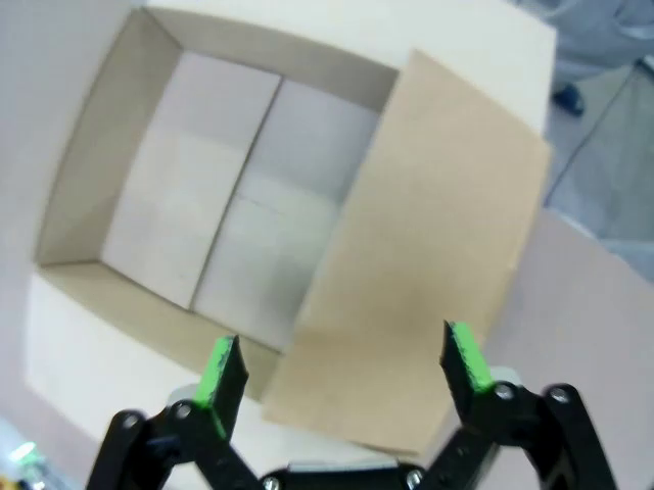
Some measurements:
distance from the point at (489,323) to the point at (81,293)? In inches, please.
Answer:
12.4 in.
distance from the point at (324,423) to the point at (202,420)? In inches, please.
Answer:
5.3 in.
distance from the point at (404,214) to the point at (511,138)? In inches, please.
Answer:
3.6 in.
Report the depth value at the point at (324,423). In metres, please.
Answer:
0.214 m.
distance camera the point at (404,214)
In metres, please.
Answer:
0.204 m.
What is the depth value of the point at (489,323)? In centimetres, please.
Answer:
22.5 cm.
